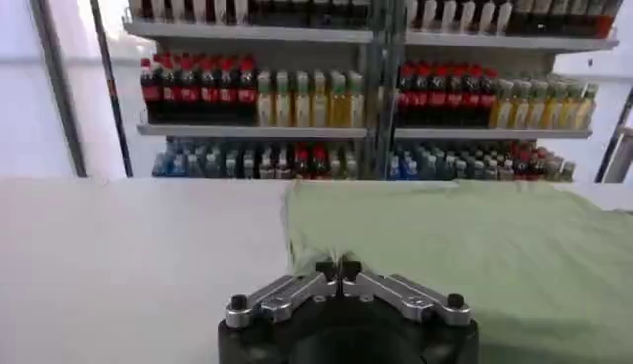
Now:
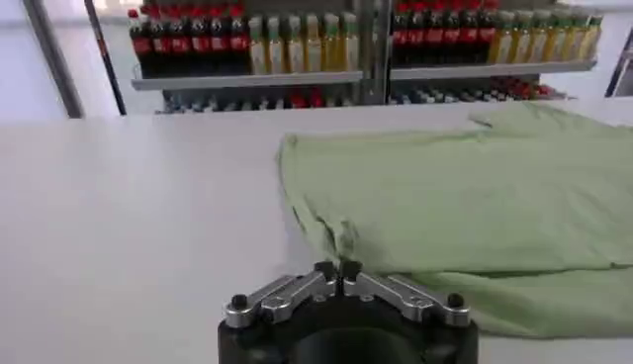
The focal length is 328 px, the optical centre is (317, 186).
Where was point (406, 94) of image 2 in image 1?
[407, 151]
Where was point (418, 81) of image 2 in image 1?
[421, 140]
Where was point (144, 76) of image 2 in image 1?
[150, 121]
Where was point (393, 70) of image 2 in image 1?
[396, 129]
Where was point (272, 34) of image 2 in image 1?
[280, 89]
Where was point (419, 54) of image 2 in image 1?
[422, 116]
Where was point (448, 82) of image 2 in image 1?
[449, 142]
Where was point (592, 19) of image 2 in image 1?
[586, 92]
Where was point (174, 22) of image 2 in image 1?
[185, 72]
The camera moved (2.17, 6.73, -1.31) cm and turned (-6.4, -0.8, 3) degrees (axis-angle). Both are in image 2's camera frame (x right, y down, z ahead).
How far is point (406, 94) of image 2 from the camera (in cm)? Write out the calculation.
Match in image 1: (407, 151)
Lens distortion: small
With the camera's turn undone = (407, 151) rotated by (6.4, 0.8, -3) degrees = (411, 108)
Parallax in y = 108 − 94 = 14 px
Pixels from centre = 108 − 186 = -78 px
Depth = (focal length × move down − pixels from centre × move ahead) ÷ parallax = (328 × 6.73 − (-78) × (-1.31)) ÷ 14 = (2207.44 − 102.18) ÷ 14 = 2105.26 ÷ 14 = 150.4 cm
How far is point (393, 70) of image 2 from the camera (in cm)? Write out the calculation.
Match in image 1: (396, 129)
Lens distortion: small
With the camera's turn undone = (396, 129) rotated by (6.4, 0.8, -3) degrees = (399, 86)
Parallax in y = 86 − 70 = 16 px
Pixels from centre = 86 − 186 = -100 px
Depth = (focal length × move down − pixels from centre × move ahead) ÷ parallax = (328 × 6.73 − (-100) × (-1.31)) ÷ 16 = (2207.44 − 131) ÷ 16 = 2076.44 ÷ 16 = 129.8 cm
